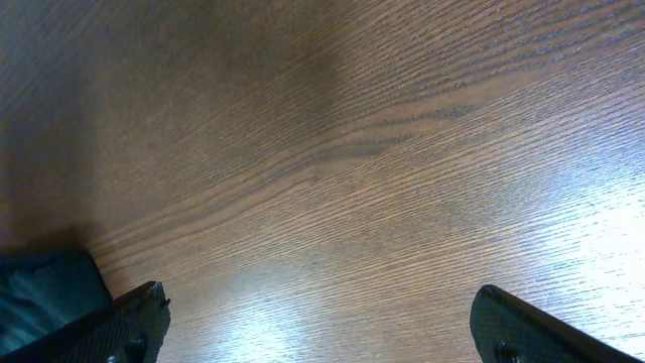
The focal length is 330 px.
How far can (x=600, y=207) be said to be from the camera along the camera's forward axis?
0.17m

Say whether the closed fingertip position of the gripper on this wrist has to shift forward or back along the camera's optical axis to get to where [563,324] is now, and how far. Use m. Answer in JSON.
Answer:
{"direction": "back", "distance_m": 0.027}

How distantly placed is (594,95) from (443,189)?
0.08 meters

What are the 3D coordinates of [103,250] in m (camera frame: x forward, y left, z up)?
(0.307, 0.205, -0.067)

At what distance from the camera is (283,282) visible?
24.7 centimetres

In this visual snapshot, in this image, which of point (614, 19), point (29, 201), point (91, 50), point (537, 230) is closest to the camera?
point (614, 19)

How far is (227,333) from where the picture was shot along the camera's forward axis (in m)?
0.28

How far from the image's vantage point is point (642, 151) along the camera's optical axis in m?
0.16

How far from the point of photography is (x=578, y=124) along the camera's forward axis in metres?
0.16

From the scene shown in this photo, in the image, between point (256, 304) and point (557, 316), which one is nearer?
point (557, 316)

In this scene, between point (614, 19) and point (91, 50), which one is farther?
point (91, 50)

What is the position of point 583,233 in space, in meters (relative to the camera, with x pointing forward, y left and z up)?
(0.173, -0.141, -0.028)

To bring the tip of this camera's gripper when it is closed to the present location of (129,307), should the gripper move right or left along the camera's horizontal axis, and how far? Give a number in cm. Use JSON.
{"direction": "left", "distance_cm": 4.5}

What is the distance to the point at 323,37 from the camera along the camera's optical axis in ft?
0.63

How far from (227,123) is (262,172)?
0.138ft

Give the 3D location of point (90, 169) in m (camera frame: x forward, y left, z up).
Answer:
(0.284, 0.201, 0.009)

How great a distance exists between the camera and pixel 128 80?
24.5 cm

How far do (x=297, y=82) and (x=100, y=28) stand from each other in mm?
164

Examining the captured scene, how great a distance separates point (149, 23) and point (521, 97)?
240mm

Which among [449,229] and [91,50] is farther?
[91,50]

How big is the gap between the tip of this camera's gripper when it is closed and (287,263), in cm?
15.1

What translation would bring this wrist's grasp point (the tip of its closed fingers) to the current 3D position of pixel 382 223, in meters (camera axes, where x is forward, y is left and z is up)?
(0.114, -0.040, 0.007)

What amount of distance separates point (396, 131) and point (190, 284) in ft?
0.71

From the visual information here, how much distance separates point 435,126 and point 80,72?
27.4 cm

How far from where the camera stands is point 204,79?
224 mm

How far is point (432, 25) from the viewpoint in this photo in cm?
17.1

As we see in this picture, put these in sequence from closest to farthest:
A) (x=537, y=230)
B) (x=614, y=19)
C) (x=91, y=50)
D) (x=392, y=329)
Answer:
(x=614, y=19) → (x=537, y=230) → (x=392, y=329) → (x=91, y=50)
